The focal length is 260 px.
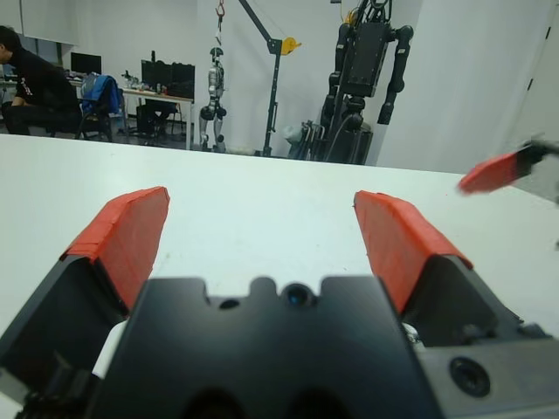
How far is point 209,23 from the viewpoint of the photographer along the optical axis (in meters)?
2.483

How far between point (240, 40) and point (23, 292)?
297.1cm

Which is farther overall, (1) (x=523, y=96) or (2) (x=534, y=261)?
(1) (x=523, y=96)

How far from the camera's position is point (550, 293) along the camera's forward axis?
282mm

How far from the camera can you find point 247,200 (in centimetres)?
42.6

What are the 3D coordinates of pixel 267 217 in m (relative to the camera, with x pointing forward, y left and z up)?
(0.371, -0.005, 0.004)

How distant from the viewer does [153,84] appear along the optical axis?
2.992m

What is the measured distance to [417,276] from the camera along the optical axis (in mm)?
79

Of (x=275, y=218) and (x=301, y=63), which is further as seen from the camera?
(x=301, y=63)

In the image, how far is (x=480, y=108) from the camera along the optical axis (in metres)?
2.388

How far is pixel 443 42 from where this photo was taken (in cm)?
218.6

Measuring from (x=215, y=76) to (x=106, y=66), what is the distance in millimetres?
1961

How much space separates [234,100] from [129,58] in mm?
1788

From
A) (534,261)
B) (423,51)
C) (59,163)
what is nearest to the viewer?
(534,261)

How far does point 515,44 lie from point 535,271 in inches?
120.28

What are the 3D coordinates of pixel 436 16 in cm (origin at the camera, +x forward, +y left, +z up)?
(211.4, -142.1, 168.7)

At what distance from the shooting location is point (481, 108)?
7.835ft
